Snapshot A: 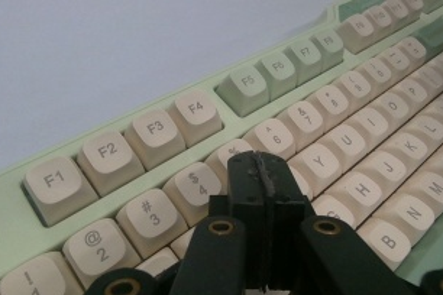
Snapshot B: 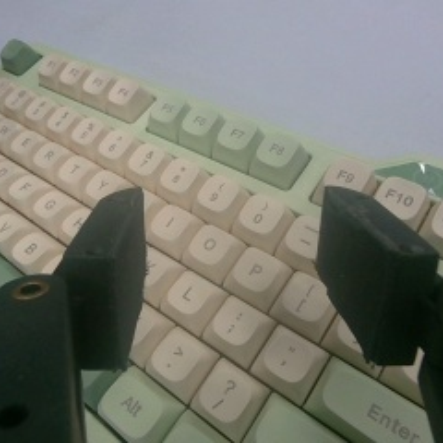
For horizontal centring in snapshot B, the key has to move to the left.
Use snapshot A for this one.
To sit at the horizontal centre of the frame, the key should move right.
